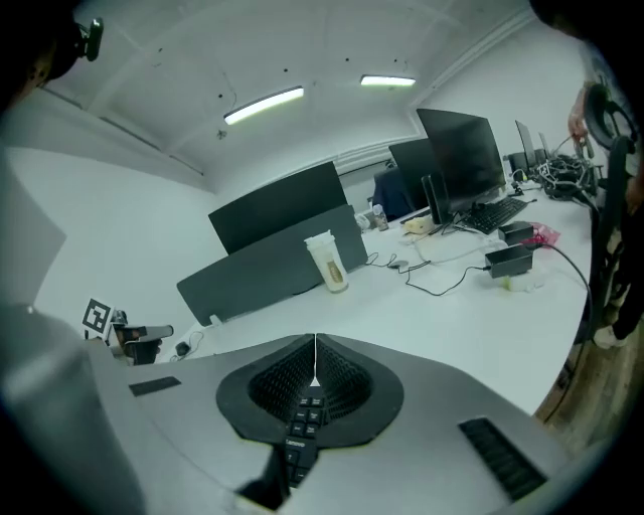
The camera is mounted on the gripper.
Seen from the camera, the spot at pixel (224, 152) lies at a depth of 2641 mm.
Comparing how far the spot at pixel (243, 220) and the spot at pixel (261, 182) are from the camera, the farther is the spot at pixel (261, 182).
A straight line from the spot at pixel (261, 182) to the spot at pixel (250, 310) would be 3140 mm long.
